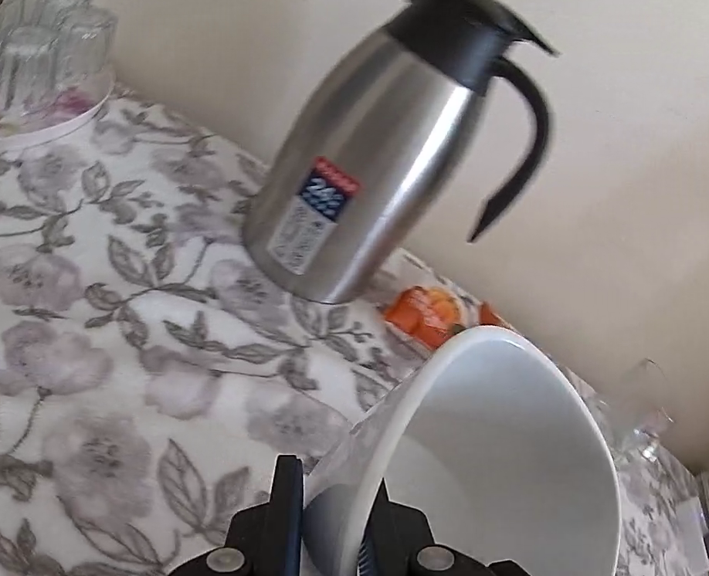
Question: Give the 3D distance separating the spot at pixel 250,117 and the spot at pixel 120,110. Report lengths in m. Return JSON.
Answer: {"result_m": 0.146}

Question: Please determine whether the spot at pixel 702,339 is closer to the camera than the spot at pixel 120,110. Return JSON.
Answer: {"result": false}

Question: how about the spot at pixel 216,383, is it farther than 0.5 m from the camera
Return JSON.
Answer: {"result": false}

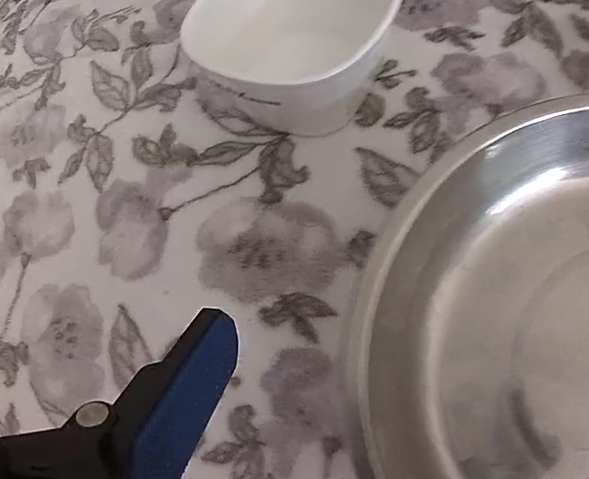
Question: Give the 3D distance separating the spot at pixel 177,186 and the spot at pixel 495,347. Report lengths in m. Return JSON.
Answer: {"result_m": 0.189}

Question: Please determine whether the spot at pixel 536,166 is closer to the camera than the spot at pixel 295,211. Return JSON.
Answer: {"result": true}

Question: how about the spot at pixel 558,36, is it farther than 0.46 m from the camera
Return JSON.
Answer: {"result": false}

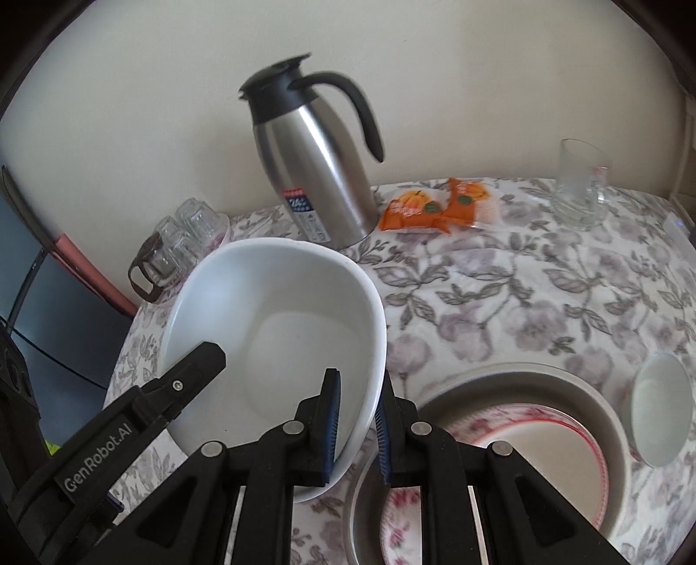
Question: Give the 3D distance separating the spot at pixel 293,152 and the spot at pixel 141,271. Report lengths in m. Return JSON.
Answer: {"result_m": 0.450}

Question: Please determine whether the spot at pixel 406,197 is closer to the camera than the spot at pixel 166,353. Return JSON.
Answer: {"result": false}

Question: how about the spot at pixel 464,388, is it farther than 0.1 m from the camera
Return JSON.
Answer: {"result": true}

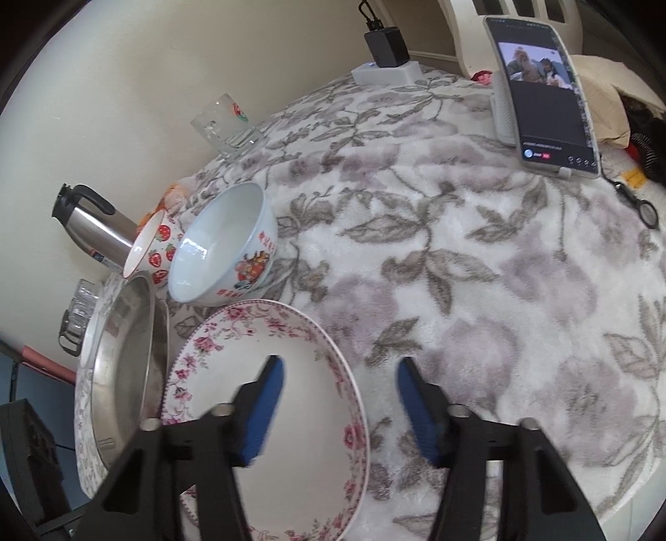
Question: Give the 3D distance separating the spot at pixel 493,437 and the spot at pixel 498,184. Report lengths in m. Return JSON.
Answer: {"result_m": 0.167}

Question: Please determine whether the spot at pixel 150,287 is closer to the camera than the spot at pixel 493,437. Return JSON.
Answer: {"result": false}

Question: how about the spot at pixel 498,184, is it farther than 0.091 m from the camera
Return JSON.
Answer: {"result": true}

